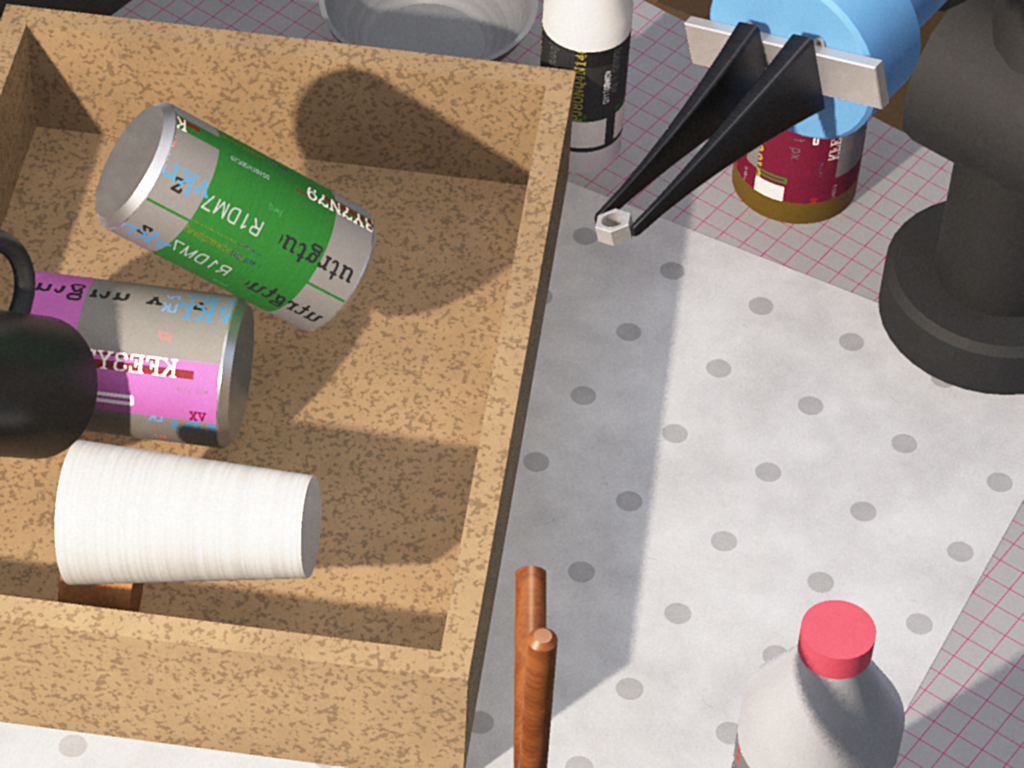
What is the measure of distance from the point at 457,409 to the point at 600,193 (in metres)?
0.18

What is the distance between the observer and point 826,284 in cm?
161.4

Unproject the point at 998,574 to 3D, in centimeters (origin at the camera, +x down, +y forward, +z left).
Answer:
(9.1, 148.6, -23.3)

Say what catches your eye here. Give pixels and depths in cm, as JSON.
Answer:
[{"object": "bowl", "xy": [433, 25], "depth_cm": 173.6}]

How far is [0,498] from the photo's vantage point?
1489 mm

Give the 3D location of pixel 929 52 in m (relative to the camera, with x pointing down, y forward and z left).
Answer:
(-0.157, 1.473, -0.198)

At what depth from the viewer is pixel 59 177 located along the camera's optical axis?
1.64 meters

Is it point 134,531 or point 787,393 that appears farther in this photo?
point 787,393

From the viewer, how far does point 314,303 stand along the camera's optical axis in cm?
147.8

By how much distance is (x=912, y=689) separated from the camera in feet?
4.71

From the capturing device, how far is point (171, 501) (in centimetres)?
136.9

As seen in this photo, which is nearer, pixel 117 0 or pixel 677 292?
pixel 677 292

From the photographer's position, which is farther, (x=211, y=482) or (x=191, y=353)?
(x=191, y=353)

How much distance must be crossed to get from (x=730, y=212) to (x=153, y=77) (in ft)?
1.02

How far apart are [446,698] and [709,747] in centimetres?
13.6

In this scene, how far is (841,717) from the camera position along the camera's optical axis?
124.1cm

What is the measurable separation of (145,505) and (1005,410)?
0.45m

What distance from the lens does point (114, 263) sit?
62.97 inches
